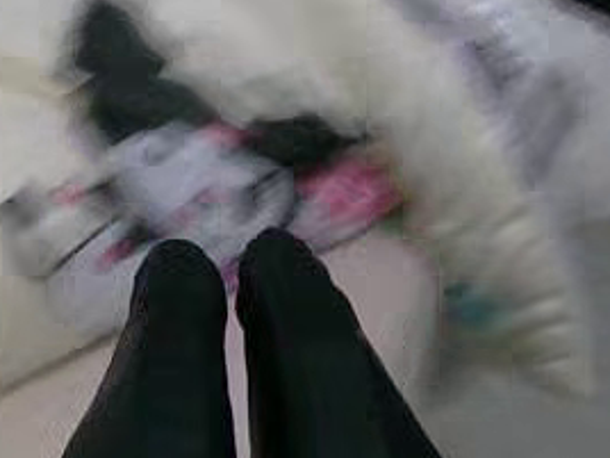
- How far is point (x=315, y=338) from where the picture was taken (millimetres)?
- 79 mm.
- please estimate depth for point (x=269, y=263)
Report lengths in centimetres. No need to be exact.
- Approximately 10 cm.
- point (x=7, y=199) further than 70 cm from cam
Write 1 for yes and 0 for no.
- 0
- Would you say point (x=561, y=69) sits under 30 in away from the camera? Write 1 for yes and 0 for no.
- 1
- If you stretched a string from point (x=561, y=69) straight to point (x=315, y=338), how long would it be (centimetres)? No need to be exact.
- Just about 54 cm.
